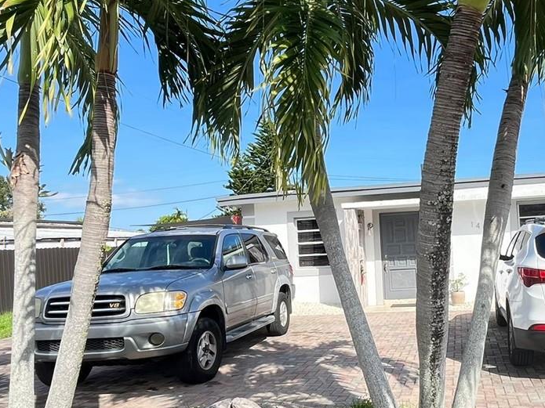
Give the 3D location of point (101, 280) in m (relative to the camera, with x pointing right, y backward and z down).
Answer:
(-1.98, -6.97, 0.98)

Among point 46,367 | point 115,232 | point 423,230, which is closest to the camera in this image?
point 423,230

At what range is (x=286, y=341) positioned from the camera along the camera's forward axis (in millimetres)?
9247

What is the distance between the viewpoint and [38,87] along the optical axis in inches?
145

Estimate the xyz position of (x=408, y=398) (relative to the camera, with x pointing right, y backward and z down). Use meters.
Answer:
(1.43, -5.17, 2.04)

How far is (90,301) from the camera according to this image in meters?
3.86

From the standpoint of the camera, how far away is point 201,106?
461cm

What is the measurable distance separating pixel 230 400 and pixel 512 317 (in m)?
3.71

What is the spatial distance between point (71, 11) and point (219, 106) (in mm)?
1698

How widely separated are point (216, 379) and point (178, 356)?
0.60 m

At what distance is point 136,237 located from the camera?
8.32m

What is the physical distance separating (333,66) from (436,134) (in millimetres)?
712

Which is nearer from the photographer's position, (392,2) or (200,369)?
(392,2)

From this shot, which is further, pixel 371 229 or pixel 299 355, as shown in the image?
pixel 371 229

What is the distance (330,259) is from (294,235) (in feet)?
35.1

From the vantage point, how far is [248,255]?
8.66m

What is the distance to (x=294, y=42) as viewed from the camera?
293cm

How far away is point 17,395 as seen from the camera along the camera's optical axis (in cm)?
381

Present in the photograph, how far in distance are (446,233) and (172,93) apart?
9.51ft

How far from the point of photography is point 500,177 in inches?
125

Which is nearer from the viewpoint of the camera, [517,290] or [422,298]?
[422,298]

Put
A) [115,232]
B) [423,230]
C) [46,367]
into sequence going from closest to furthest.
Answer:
1. [423,230]
2. [46,367]
3. [115,232]

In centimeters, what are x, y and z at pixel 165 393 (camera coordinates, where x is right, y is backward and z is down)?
(-116, -633, 222)
